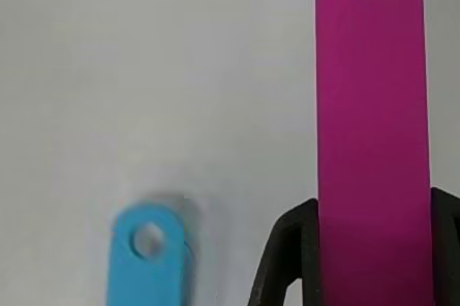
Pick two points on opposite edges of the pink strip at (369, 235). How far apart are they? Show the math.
Actual size ≈ 2.0 cm
Edge pixels: (320, 237), (431, 233)
Size in the image = sqrt((431 - 320)^2 + (237 - 233)^2) = 111 px
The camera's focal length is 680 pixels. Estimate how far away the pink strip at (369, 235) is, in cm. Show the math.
Distance = focal length * actual size / size in the image = 680 * 2.0 / 111 = 12.3 cm
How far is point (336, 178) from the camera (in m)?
0.12
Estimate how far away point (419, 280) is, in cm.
12.1
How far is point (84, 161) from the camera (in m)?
0.19
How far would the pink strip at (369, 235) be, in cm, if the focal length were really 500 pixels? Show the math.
Distance = focal length * actual size / size in the image = 500 * 2.0 / 111 = 9.0 cm
